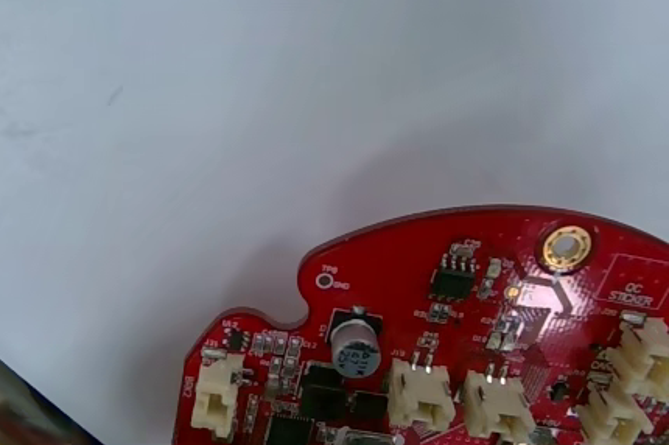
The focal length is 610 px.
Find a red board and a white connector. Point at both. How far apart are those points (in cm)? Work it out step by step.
Red board: pixel (567, 329), depth ≈ 9.5 cm
White connector: pixel (217, 391), depth ≈ 9.4 cm
Offset across the image ≈ 5.5 cm
Depth offset = 9.5 - 9.4 = 0.1 cm
Distance = √(offset across the image² + depth offset²) = √(5.5² + 0.1²) = 5.5 cm
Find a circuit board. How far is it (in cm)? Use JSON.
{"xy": [545, 315], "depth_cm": 9.4}
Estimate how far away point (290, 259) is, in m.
0.11
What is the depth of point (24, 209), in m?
0.10
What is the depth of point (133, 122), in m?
0.10
